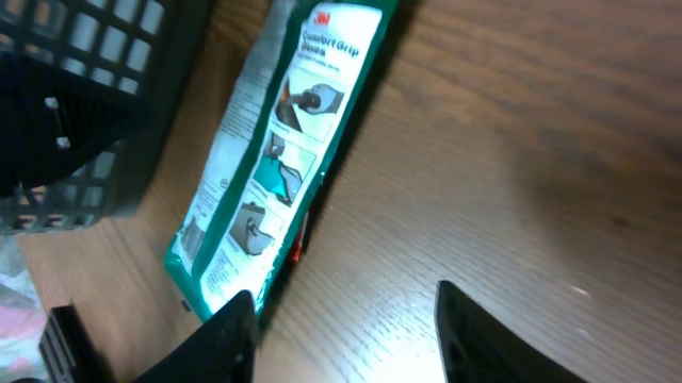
1. Estimate the camera's range to point (139, 232).
roughly 376 millimetres
2. Estimate the camera's range to point (372, 197).
roughly 222 millimetres
3. Estimate the camera's range to point (526, 290).
roughly 168 millimetres
4. Estimate the camera's range to point (371, 168).
roughly 225 millimetres
5. Estimate the camera's range to point (161, 296).
roughly 339 millimetres
